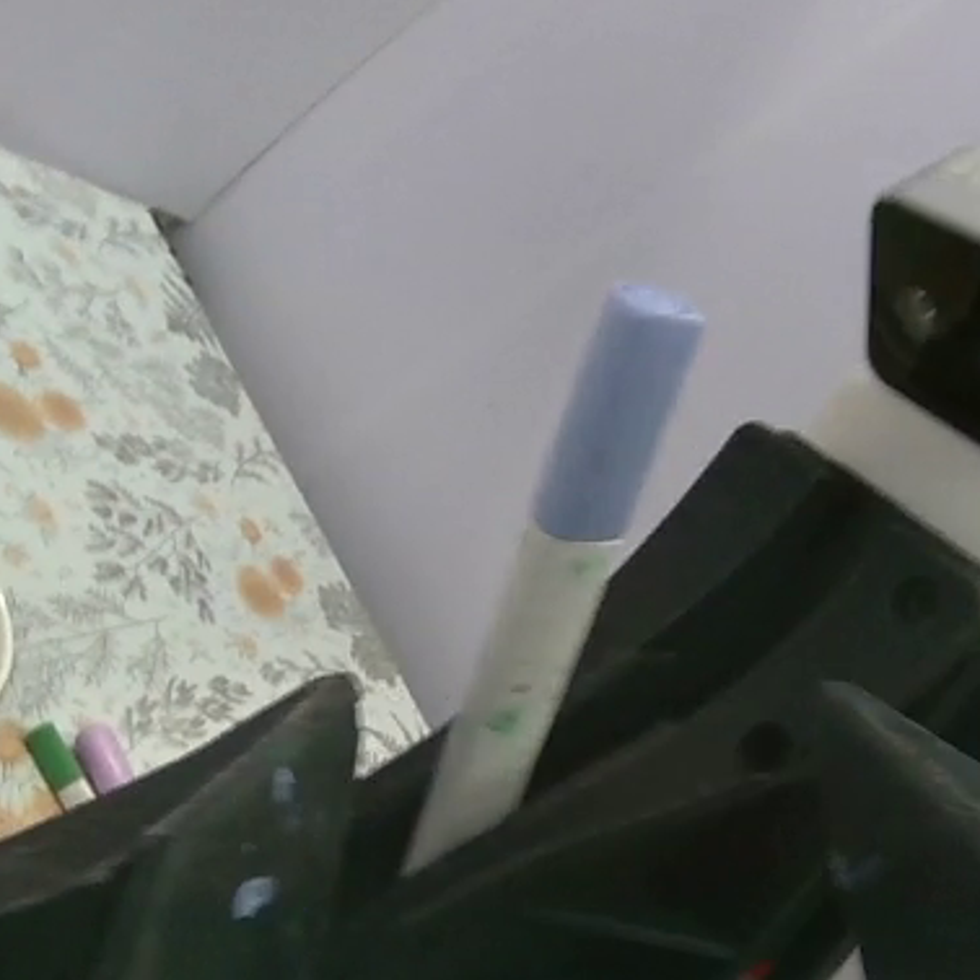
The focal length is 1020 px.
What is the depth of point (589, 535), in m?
0.127
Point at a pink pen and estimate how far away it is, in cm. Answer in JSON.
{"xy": [99, 750], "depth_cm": 45.7}
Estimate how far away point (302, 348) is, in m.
0.836
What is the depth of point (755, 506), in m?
0.183
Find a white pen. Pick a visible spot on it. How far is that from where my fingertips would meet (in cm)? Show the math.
Where the fingertips would meet: at (584, 708), depth ≈ 14.9 cm
White pen: at (646, 340), depth ≈ 11.5 cm
Ahead = object depth - fingertip depth = 11.5 - 14.9 = -3.4 cm
Right of the fingertips ≈ 0.7 cm
Down from the fingertips ≈ -4.5 cm
Straight-line distance = √(ahead² + right² + down²) = √((-3.4)² + 0.7² + (-4.5)²) = 5.7 cm
